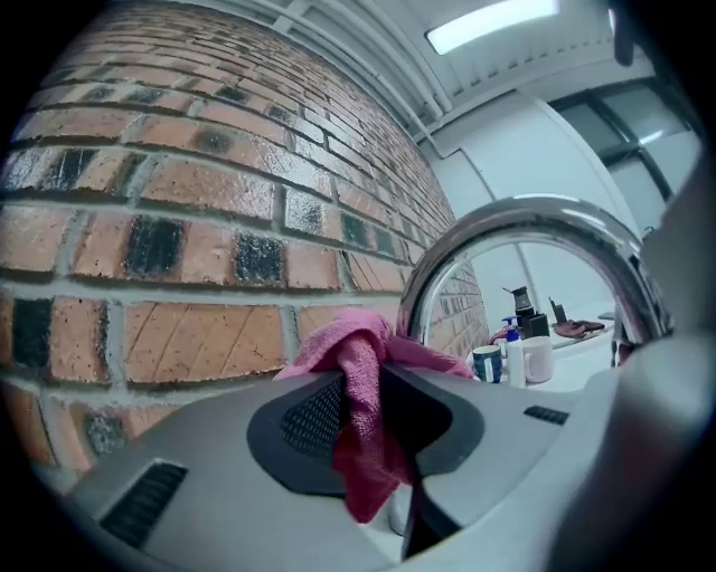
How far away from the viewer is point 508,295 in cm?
102.7

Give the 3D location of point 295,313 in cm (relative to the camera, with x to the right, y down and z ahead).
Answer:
(-5.4, 2.6, 13.4)

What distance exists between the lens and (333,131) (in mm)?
267

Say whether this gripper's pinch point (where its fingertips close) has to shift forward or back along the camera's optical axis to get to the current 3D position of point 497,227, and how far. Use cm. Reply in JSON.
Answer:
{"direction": "back", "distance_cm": 4.5}

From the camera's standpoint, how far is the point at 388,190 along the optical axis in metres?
0.36

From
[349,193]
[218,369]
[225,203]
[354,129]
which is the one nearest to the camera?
[218,369]

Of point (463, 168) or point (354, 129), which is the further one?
point (463, 168)

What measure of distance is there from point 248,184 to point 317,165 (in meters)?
0.11

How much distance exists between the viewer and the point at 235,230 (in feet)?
0.37

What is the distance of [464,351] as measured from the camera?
18.25 inches

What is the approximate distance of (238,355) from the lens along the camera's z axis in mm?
94

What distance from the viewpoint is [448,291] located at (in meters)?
0.47

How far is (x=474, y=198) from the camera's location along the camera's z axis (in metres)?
1.24

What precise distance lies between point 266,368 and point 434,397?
4.30 inches

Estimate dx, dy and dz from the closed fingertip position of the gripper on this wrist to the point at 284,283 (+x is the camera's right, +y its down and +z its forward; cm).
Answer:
(-7.1, -5.3, 2.4)

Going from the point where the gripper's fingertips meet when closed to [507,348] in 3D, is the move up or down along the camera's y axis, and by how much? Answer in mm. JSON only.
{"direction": "down", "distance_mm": 96}

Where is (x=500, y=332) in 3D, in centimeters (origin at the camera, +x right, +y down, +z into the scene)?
(84.1, 29.8, 81.6)

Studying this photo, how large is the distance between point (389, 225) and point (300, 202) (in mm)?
186

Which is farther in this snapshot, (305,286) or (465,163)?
(465,163)

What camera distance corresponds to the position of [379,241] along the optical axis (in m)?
0.26

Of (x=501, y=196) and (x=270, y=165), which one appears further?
(x=501, y=196)

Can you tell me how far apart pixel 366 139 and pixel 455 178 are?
4.857 ft

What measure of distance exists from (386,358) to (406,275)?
0.685 feet

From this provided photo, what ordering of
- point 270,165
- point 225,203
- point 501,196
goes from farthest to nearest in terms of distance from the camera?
point 501,196 → point 270,165 → point 225,203

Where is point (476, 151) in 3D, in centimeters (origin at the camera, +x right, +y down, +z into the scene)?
(112.1, -127.8, 118.8)

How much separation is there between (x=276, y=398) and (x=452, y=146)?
2211 mm

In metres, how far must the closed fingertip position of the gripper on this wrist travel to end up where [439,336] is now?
0.29
